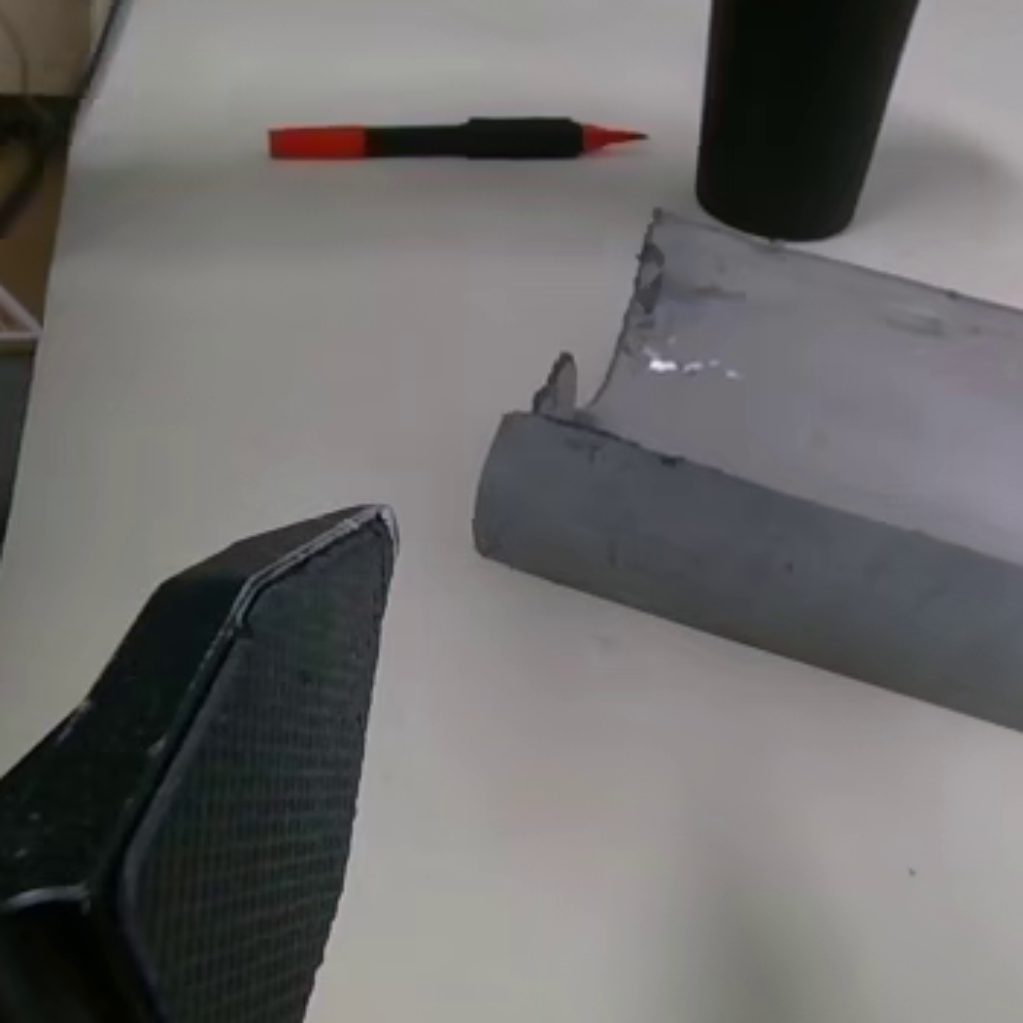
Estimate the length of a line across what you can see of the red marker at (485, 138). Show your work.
Actual size ≈ 14.0 cm
Opposite edges: (269, 138), (642, 138)
Size in the image = 642 - 269 = 373 px
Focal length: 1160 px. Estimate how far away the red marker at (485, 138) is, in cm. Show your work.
Distance from the camera = focal length × actual size / size in the image = 1160 × 14.0 / 373 = 43.5 cm
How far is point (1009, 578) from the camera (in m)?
0.235
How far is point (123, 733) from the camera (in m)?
0.062
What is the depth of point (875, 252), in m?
0.420
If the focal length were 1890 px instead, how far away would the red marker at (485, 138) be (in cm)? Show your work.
Distance from the camera = focal length × actual size / size in the image = 1890 × 14.0 / 373 = 70.9 cm
